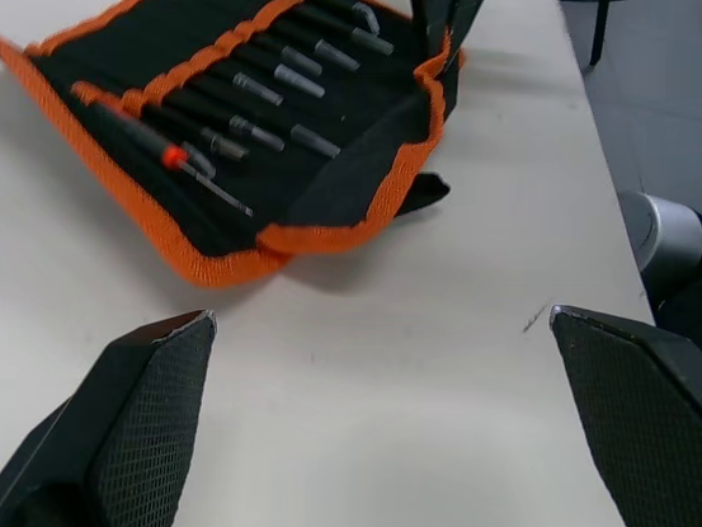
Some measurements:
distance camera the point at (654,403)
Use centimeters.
7 centimeters

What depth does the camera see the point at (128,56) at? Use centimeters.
22 centimeters

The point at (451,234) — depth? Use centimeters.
19 centimeters

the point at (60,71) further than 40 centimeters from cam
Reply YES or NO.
NO

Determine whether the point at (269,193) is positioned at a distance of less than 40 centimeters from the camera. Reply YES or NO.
YES

